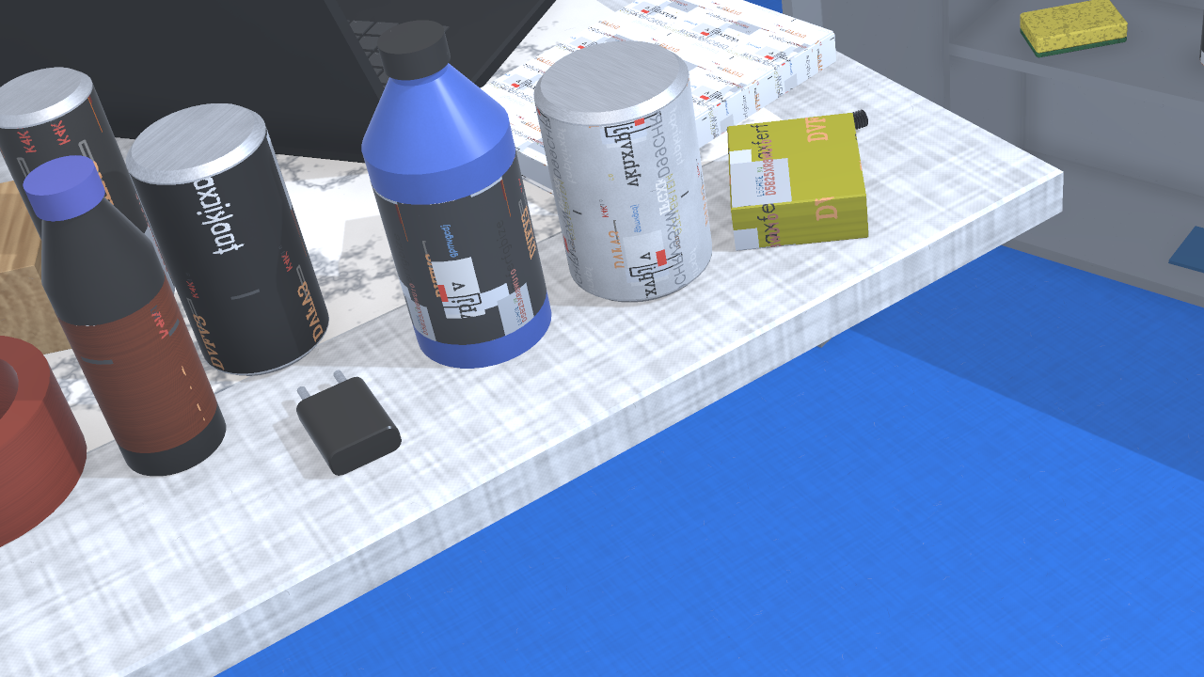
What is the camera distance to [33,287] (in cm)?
79.4

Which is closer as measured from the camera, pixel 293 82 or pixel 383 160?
pixel 383 160

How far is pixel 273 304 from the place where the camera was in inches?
29.62

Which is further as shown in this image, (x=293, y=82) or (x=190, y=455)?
(x=293, y=82)

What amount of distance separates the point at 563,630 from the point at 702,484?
26.3cm

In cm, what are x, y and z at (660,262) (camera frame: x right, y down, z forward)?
(2.9, -3.7, 76.0)

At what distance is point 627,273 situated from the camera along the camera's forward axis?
0.762 meters

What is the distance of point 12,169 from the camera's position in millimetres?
764

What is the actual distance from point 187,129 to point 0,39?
278 mm

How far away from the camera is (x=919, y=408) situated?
192.0 cm

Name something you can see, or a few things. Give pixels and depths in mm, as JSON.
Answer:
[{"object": "can", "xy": [625, 169], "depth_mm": 725}]

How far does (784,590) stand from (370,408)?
1.080 m

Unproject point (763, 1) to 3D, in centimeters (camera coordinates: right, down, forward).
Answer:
(28.9, -60.5, 280.7)

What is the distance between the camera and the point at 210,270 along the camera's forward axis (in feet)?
2.402

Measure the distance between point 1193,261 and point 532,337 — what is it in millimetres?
1497

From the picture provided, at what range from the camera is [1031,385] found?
1.922m

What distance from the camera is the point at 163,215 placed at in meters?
0.717

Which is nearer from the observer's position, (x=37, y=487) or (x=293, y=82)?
(x=37, y=487)
